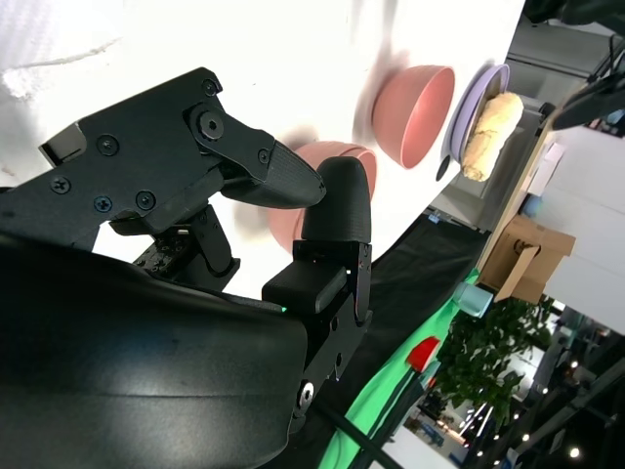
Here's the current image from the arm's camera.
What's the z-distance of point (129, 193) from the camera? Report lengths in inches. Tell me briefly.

Point (129, 193) sits 2.7 in from the camera.

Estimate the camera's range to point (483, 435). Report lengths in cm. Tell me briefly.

In this image, the depth of point (483, 435) is roughly 485.2 cm.

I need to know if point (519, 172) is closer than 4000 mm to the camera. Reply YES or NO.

YES.

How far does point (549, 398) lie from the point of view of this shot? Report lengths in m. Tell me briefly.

The depth of point (549, 398) is 4.813 m.

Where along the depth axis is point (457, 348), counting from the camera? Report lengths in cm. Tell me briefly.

The distance from the camera to point (457, 348) is 355.2 cm.

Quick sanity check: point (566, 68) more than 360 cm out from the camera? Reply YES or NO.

NO.

